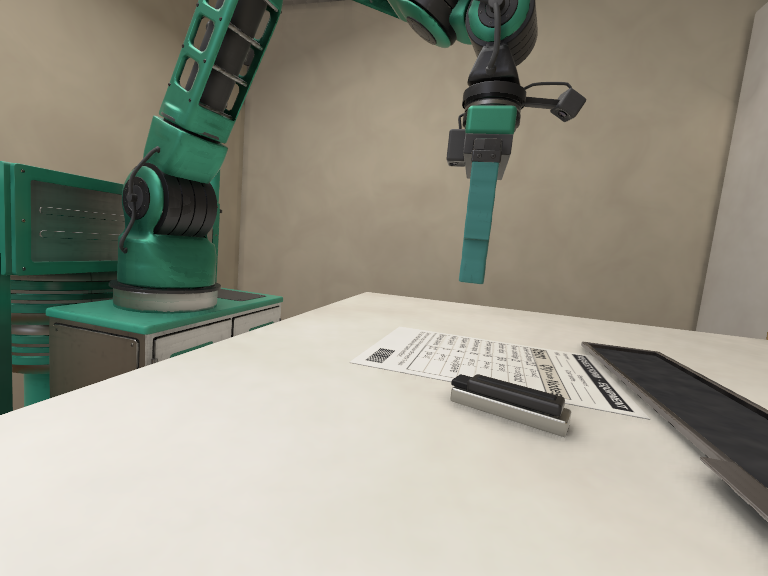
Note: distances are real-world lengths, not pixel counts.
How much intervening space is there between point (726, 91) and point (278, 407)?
3.108 m

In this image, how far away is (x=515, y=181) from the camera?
8.293ft

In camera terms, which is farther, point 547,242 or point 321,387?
point 547,242

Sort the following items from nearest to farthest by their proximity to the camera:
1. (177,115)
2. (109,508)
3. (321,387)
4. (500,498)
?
(109,508) → (500,498) → (321,387) → (177,115)

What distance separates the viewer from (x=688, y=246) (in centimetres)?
231.1

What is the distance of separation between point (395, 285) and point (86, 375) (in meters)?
2.299

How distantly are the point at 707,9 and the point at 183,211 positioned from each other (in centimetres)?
315.1

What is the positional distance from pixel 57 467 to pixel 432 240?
2553 mm

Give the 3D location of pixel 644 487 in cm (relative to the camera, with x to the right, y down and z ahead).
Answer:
(22.0, 16.9, 30.9)

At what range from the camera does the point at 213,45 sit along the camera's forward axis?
549 millimetres

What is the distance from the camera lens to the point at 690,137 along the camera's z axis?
2258 mm

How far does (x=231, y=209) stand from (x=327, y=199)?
2.617 feet

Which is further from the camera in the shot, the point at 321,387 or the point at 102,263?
the point at 102,263

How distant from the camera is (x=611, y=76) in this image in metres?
2.333

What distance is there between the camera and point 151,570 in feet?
0.641

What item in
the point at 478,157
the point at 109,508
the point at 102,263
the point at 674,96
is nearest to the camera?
the point at 109,508

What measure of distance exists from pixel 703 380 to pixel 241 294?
36.35 inches

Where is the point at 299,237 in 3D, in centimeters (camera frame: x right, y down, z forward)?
(-68.6, -41.0, 296.6)

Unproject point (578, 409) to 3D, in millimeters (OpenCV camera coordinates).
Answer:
(245, 153, 461)

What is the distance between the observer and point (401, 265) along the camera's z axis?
9.114 feet

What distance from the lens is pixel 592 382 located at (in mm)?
566

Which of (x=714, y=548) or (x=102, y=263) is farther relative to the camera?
(x=102, y=263)

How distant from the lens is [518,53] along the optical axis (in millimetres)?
408
